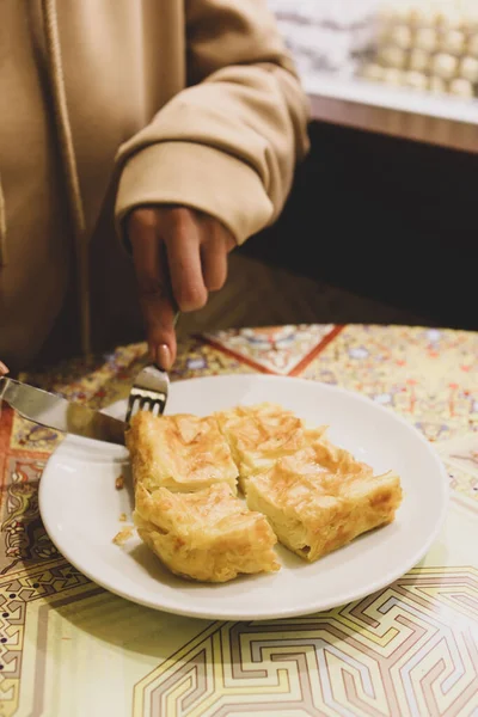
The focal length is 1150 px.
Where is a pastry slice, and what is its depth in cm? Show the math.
Position in the image: (323, 501)
Edge pixels: (247, 501), (400, 501)
Apparent size = 400 - 247 = 153 px
Real size: about 7.9 cm
Distance from the camera = focal length * real size / apparent size = 1150 * 7.9 / 153 = 59.4 cm
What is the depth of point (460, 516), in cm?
63.4
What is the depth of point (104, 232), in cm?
85.2
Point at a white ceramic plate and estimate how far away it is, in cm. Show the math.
Position in the image: (298, 580)
Edge pixels: (47, 526), (445, 490)
Apparent size = sqrt((445 - 47)^2 + (526 - 490)^2) = 400 px
Real size: about 20.8 cm
Distance from the camera = focal length * real size / apparent size = 1150 * 20.8 / 400 = 59.8 cm
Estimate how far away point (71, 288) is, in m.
0.831
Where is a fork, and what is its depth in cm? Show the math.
Position in the image: (149, 390)
Edge pixels: (128, 423), (178, 312)
Apparent size = sqrt((178 - 128)^2 + (423 - 312)^2) = 122 px
Real size: about 7.3 cm
Distance from the camera = focal length * real size / apparent size = 1150 * 7.3 / 122 = 68.8 cm
